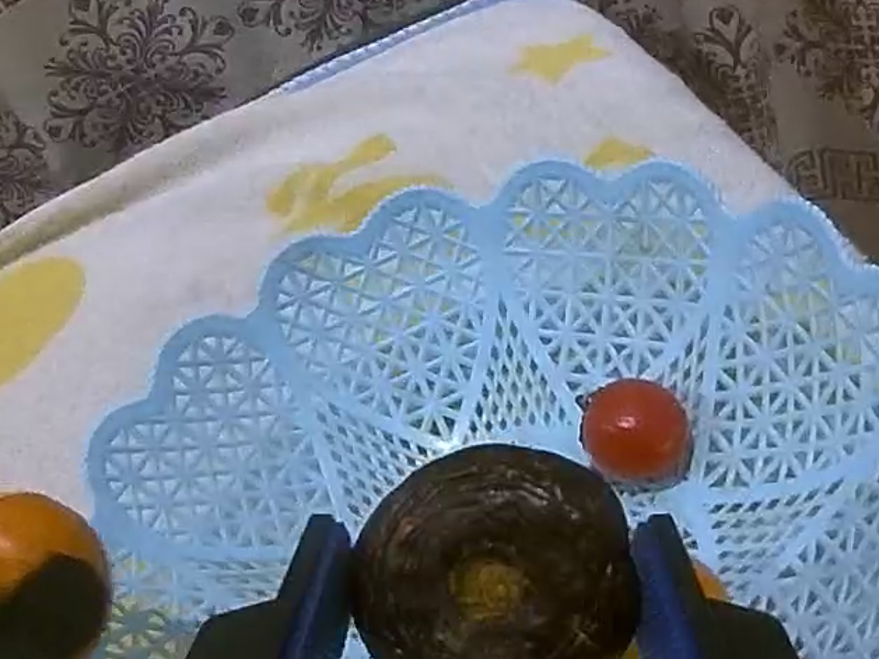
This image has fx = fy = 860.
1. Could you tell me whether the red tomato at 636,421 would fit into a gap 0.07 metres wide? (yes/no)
Yes.
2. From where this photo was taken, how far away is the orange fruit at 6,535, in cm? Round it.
Approximately 15 centimetres.
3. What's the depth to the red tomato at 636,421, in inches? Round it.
Approximately 8 inches.
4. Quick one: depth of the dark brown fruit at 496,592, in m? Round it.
Approximately 0.11 metres.
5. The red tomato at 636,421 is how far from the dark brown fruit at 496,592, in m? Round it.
Approximately 0.11 metres.
